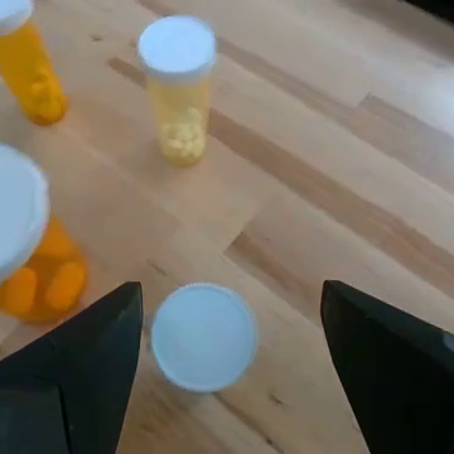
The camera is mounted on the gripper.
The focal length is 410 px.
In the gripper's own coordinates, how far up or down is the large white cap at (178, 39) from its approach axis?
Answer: Up: 0.067 m
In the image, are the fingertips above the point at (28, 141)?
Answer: No
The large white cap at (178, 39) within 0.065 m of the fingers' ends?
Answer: No
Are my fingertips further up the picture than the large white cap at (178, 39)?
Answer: No
